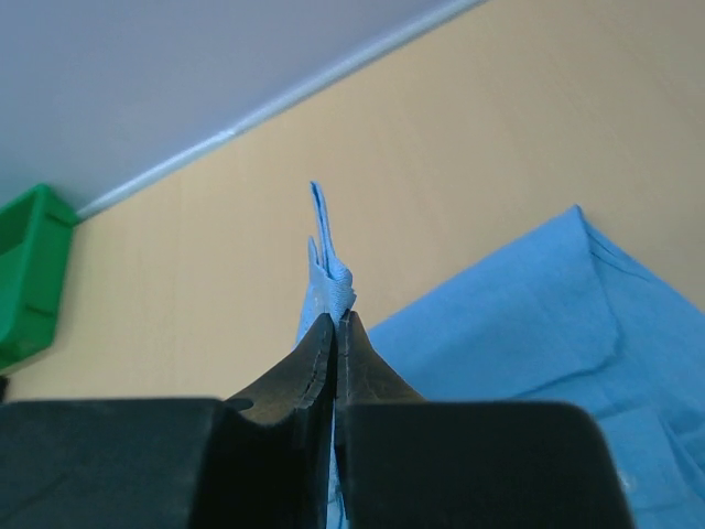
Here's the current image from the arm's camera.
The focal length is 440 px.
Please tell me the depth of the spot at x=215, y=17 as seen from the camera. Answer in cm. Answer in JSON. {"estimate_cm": 46.3}
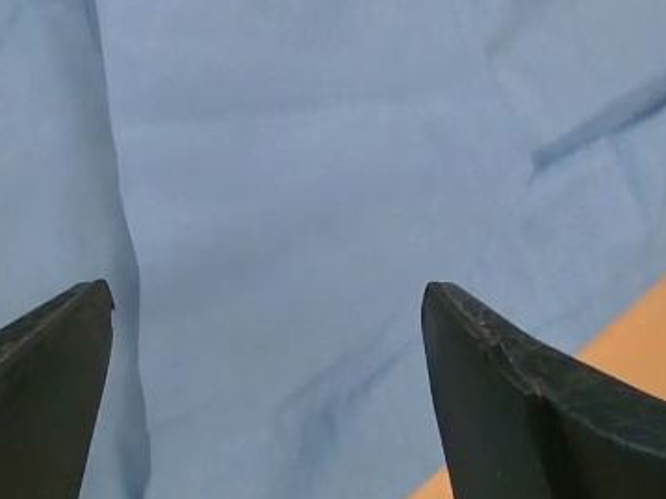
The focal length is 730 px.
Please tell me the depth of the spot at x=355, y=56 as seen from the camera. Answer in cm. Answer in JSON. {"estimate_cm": 31.5}
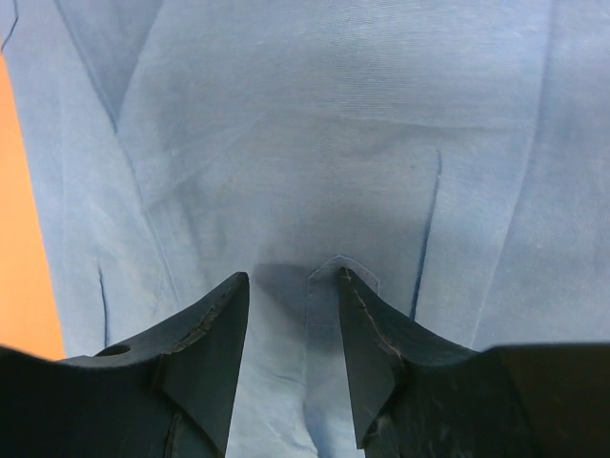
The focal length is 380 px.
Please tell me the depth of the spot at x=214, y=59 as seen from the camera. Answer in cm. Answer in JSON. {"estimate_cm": 13.7}
